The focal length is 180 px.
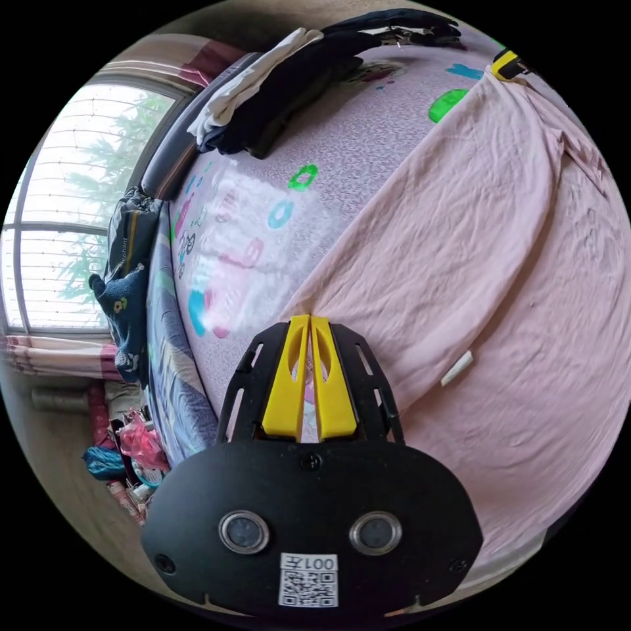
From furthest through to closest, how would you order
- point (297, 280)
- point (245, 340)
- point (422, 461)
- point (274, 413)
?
point (245, 340), point (297, 280), point (274, 413), point (422, 461)

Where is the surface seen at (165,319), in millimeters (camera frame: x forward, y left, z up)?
(335, 345, 4)

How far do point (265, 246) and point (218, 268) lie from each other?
114 millimetres

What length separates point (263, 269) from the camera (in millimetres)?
207

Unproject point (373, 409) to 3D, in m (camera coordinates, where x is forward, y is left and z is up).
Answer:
(0.068, -0.023, -0.036)

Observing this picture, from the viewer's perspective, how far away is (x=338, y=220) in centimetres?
15.6

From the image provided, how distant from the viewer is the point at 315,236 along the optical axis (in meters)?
0.169

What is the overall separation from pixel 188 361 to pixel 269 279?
25.8cm

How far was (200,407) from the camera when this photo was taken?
264 mm

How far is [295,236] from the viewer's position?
0.183 m

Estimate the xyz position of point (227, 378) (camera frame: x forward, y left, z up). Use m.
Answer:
(0.246, 0.132, -0.085)

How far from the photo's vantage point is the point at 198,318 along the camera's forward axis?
301mm

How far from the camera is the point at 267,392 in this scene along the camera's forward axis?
0.073 m

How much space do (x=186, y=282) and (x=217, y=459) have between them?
0.419 meters

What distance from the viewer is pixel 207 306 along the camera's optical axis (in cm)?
28.2

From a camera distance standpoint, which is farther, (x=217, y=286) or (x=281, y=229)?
(x=217, y=286)

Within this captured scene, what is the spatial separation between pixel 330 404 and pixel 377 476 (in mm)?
34

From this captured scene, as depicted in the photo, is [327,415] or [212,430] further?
[212,430]

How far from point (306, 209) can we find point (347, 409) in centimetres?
18.9

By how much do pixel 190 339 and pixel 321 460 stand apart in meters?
0.377

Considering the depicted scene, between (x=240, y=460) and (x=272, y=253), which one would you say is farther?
(x=272, y=253)

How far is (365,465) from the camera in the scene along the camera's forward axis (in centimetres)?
4.5

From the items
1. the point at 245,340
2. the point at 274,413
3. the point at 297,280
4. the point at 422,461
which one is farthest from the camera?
the point at 245,340
